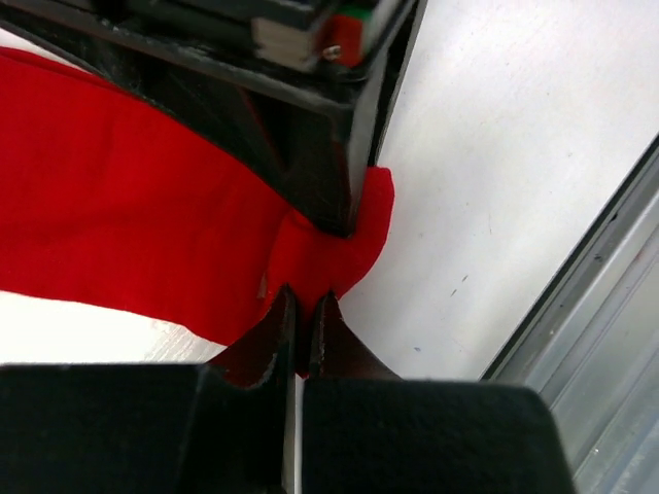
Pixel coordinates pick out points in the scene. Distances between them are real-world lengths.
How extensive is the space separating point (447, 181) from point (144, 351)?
14.4cm

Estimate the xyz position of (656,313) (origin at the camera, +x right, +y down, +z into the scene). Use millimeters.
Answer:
(157, 30, 190)

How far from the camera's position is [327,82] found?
0.070 meters

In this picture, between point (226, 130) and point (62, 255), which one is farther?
point (62, 255)

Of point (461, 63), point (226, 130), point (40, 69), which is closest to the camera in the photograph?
point (226, 130)

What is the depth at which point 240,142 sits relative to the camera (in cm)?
11.6

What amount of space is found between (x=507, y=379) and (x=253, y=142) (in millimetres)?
151

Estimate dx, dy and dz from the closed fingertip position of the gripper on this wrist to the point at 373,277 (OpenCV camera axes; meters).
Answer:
(0.025, -0.006, 0.022)

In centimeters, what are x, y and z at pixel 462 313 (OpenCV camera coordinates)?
(6.0, 2.8, 17.8)

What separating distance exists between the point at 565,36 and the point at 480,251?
110 mm

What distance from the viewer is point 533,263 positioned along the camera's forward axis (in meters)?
0.183

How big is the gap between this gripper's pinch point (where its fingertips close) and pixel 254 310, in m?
0.023

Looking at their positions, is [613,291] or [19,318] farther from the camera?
[613,291]

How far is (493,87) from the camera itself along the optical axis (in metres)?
0.181

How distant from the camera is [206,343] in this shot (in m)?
0.160

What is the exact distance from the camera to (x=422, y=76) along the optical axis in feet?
0.575

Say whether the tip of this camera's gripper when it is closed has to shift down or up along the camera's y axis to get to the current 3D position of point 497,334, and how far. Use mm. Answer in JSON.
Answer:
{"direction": "down", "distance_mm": 21}

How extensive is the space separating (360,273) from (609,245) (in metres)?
0.127

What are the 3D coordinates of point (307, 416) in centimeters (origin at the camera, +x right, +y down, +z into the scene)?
(-0.2, 1.3, 3.2)

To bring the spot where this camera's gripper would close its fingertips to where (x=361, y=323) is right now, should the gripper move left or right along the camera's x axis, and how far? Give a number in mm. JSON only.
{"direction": "right", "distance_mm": 20}

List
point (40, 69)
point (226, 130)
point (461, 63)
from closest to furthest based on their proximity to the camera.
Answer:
point (226, 130) < point (40, 69) < point (461, 63)

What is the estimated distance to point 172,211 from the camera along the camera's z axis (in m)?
0.151

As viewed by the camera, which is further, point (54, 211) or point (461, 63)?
point (461, 63)

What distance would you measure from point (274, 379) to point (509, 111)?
16.8cm

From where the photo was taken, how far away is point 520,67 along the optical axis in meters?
0.183

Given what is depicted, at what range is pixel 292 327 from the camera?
0.102m

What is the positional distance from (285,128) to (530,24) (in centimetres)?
15.3
